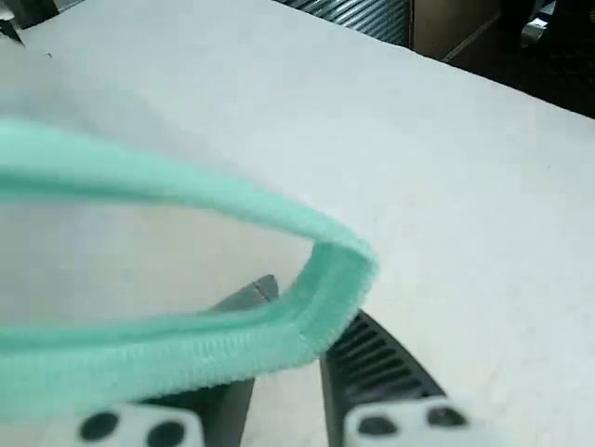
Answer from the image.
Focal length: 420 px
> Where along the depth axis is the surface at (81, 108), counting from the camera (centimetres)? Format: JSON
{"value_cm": 36.0}
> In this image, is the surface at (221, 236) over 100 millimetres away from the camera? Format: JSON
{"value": true}
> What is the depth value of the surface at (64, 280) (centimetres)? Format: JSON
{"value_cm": 26.4}
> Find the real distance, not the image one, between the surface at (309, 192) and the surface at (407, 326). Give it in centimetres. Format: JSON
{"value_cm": 11.3}
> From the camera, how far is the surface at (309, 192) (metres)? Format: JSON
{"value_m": 0.294}
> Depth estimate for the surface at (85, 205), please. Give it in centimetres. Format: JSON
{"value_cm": 29.9}
